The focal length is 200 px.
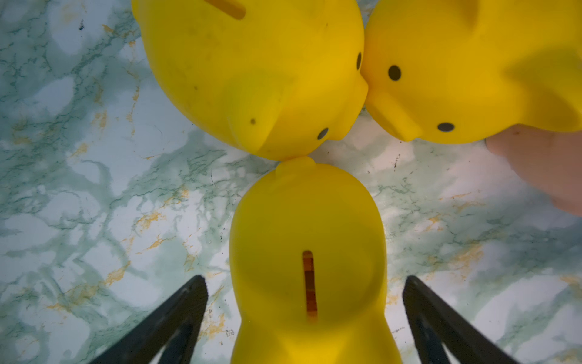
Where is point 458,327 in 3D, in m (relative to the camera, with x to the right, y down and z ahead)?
(0.050, 0.046, 0.064)

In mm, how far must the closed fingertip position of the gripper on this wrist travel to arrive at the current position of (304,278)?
8

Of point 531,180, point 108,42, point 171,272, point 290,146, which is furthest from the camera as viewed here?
point 171,272

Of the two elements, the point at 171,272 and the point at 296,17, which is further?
the point at 171,272

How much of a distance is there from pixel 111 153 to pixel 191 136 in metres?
0.076

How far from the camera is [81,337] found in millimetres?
214

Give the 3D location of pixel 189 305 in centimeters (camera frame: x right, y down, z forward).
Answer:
(-4.7, 5.3, 8.5)

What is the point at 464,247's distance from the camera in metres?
0.191

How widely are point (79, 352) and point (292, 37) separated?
0.354 meters

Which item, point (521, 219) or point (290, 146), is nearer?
point (290, 146)

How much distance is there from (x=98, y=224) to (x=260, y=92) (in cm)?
23.0

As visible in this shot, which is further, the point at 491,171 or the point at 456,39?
the point at 491,171

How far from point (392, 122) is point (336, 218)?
0.206ft

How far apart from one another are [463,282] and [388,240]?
0.085 metres

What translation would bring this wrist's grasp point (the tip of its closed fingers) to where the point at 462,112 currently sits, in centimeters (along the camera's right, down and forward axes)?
(7.5, -7.6, 0.0)

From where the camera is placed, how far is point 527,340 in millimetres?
205

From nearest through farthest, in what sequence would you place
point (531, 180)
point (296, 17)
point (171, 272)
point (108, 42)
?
point (296, 17) → point (531, 180) → point (108, 42) → point (171, 272)

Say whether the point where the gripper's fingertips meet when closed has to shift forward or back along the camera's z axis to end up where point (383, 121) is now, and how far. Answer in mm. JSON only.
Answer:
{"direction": "forward", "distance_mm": 31}

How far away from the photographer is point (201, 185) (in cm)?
18.6

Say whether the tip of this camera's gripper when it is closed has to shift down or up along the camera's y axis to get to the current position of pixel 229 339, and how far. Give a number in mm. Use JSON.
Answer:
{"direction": "down", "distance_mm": 113}

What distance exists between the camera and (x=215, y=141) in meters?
0.179

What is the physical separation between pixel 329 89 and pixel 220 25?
1.80 inches

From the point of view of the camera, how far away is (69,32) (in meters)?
0.166

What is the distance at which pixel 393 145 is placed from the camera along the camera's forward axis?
0.177 m

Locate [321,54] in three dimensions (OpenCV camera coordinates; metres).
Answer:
(0.008, -0.041, 0.077)

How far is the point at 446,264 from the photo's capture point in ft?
0.635

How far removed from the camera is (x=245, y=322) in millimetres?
95
